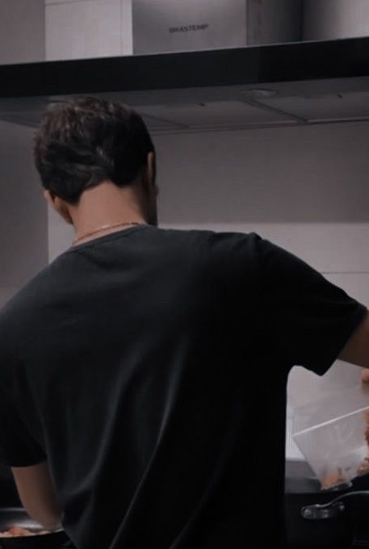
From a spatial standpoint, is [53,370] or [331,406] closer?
[53,370]

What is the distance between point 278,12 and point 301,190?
1.08 ft

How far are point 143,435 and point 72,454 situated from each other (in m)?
0.11

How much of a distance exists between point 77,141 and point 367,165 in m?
0.81

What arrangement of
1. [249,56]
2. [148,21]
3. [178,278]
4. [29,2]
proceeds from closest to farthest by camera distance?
[178,278] < [249,56] < [148,21] < [29,2]

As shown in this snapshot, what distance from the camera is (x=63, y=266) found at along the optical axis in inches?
49.2

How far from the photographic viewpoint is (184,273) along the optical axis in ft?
3.88

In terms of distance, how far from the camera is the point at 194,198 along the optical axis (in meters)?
2.09

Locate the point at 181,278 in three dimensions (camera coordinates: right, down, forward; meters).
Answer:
(0.00, 0.00, 1.18)

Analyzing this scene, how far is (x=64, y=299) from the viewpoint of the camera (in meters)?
1.24

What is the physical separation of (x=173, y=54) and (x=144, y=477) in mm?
598

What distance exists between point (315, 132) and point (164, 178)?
0.30 m

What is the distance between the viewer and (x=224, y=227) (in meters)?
2.08

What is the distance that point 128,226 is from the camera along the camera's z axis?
1.24 metres

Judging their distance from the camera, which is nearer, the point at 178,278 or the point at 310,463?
the point at 178,278

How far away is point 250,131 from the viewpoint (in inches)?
80.5

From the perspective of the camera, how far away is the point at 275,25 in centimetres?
182

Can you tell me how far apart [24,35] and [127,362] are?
3.47 feet

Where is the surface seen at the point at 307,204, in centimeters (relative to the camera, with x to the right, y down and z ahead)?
(21, -12, 201)

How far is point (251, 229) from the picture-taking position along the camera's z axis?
6.75ft

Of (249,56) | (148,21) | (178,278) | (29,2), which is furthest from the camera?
(29,2)

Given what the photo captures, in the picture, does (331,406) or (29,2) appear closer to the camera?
(331,406)

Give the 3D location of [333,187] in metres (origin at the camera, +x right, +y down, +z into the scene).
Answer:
(0.26, -0.15, 1.98)
